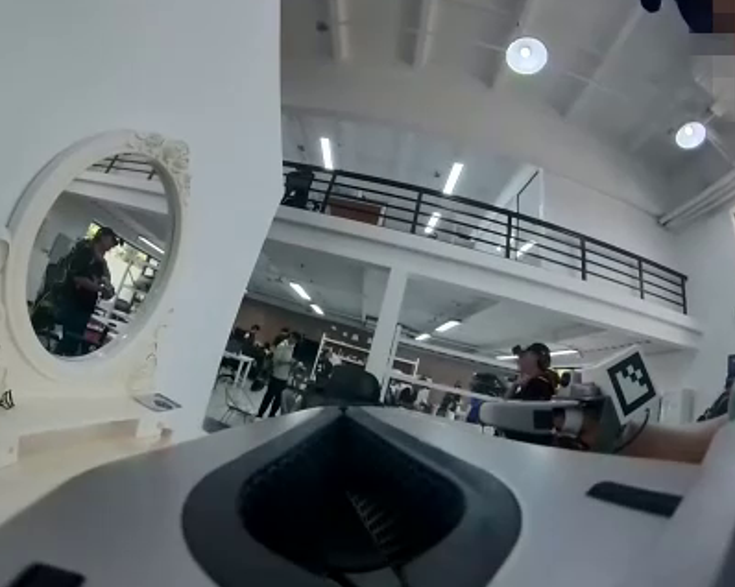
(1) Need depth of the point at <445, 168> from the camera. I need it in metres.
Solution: About 4.718 m.
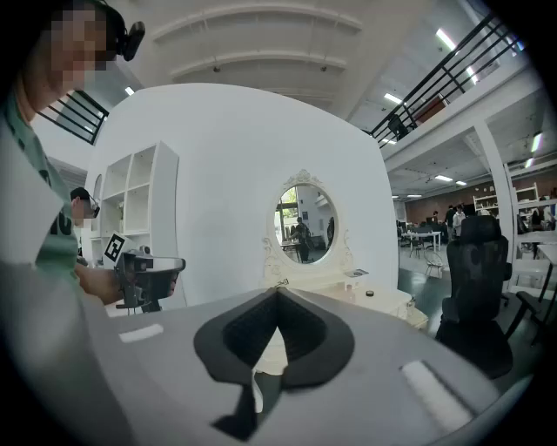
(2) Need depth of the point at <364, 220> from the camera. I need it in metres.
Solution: About 0.908 m.
